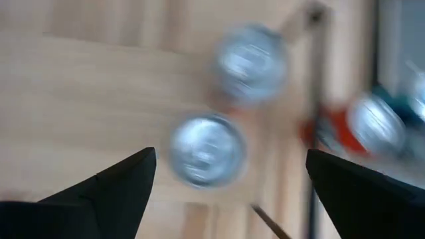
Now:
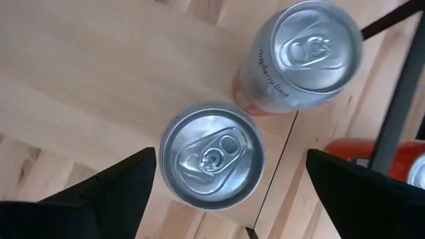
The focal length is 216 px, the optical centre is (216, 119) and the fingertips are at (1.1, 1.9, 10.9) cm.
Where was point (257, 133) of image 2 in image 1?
[237, 128]
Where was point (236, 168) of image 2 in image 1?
[227, 156]
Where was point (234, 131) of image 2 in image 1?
[220, 131]
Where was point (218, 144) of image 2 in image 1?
[211, 143]
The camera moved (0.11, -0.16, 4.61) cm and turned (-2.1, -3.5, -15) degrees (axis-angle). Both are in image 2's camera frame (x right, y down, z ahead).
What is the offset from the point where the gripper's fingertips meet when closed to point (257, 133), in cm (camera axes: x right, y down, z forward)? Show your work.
In image 1: (237, 128)
Lens distortion: small
Without the rotation = (237, 128) rotated by (2.1, 3.5, 15) degrees = (248, 127)
Shift in x = 248 - 257 = -9 px, too small to triangulate
Estimated depth ≈ 11.9 cm
Right of the camera = (x - centre x) × depth / focal length = (257 - 216) × 11.9 / 216 = 2.3 cm
Down from the camera = (y - centre y) × depth / focal length = (133 - 119) × 11.9 / 216 = 0.8 cm
From the fingertips = (right, down, depth) - fingertips = (2.3, 0.8, 11.9) - (1.1, 1.9, 10.9) = (1.2, -1.1, 1.0) cm
Between the fingers? maybe
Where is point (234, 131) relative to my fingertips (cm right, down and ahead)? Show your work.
In image 1: (220, 131)
Lens distortion: small
Without the rotation = (220, 131) rotated by (2.1, 3.5, 15) degrees = (231, 126)
Shift in y = 126 - 131 = -5 px, too small to triangulate
Estimated depth ≈ 12.0 cm
Right of the camera = (x - centre x) × depth / focal length = (234 - 216) × 12.0 / 216 = 1.0 cm
Down from the camera = (y - centre y) × depth / focal length = (131 - 119) × 12.0 / 216 = 0.7 cm
From the fingertips = (right, down, depth) - fingertips = (1.0, 0.7, 12.0) - (1.1, 1.9, 10.9) = (-0.1, -1.2, 1.1) cm
Between the fingers? maybe
